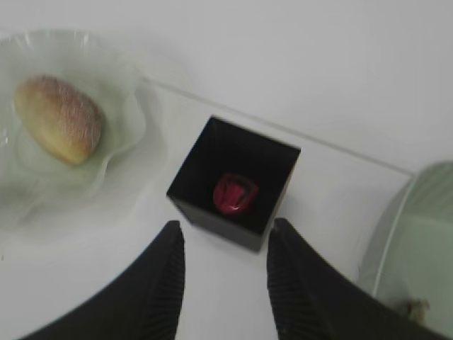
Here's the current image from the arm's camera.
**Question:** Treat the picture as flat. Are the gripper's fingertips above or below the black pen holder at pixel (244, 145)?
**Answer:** The gripper's fingertips appear below the black pen holder at pixel (244, 145) in the picture.

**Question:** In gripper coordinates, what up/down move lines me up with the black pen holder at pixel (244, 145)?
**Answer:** It's 0.032 m down in the gripper's frame.

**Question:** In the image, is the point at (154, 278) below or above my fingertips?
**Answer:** The point at (154, 278) appears below the fingertips in the image.

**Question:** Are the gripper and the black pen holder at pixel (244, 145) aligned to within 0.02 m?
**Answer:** Nope

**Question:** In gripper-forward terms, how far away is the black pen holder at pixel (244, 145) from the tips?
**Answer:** 0.155 m from the fingertips.

